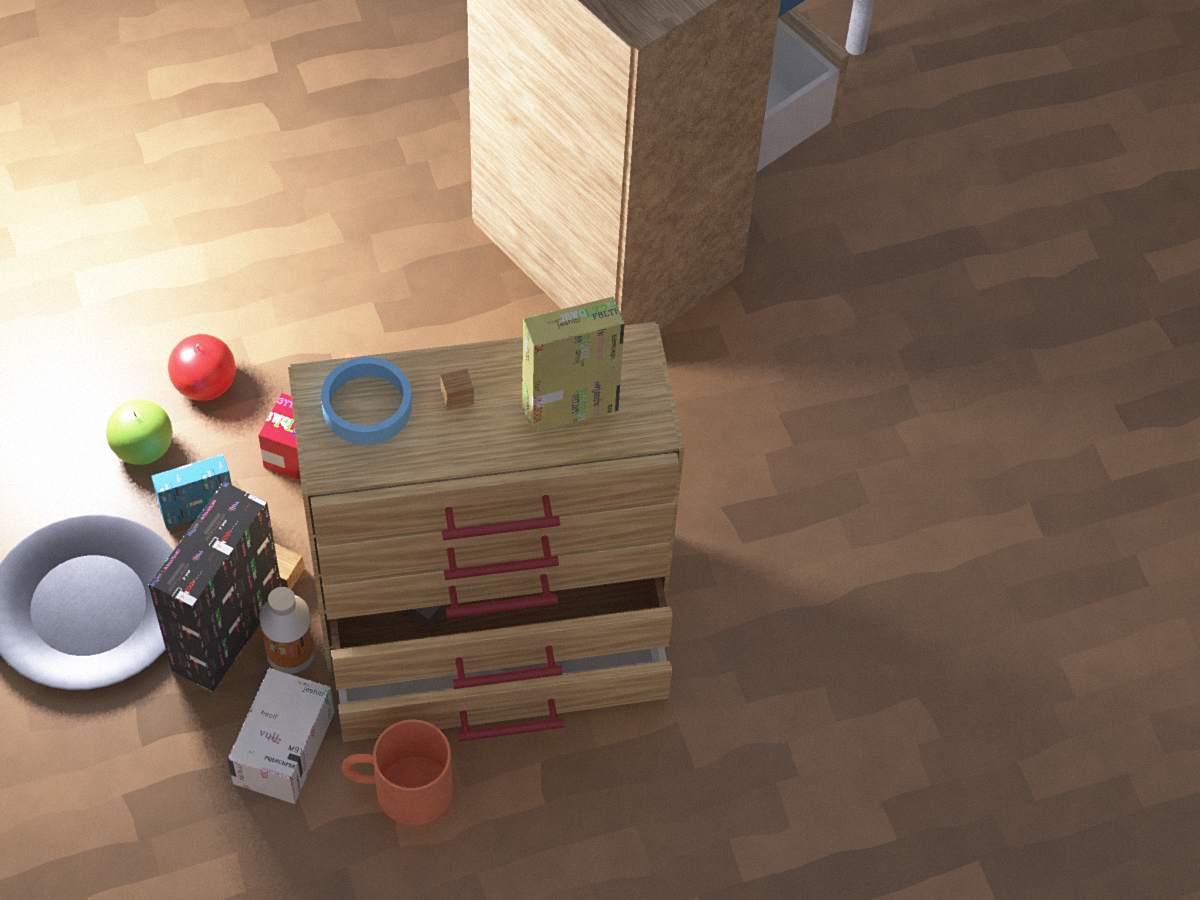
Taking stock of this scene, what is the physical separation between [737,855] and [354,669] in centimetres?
47.4

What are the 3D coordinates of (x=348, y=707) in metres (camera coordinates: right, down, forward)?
(-0.279, 0.286, 2.631)

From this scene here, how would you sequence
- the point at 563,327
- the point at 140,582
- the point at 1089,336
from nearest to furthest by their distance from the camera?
the point at 563,327
the point at 140,582
the point at 1089,336

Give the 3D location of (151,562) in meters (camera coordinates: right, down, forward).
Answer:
(-0.530, 0.133, 2.801)

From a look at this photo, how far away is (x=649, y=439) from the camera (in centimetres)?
242.6

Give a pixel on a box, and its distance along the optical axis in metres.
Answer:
(281,735), 2.625 metres

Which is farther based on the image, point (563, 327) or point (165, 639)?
point (165, 639)

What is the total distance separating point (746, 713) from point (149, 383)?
85.3 centimetres

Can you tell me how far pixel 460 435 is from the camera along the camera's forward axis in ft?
7.95

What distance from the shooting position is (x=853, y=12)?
3.21m

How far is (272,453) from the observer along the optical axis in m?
2.85

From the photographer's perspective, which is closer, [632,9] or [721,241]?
[632,9]

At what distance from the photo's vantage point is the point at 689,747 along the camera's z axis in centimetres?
270.8

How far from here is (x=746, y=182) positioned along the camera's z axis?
2893 millimetres

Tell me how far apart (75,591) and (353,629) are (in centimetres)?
35.9

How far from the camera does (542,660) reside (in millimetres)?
2652

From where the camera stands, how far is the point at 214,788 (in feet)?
8.73

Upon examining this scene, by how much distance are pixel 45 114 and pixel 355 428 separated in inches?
39.93
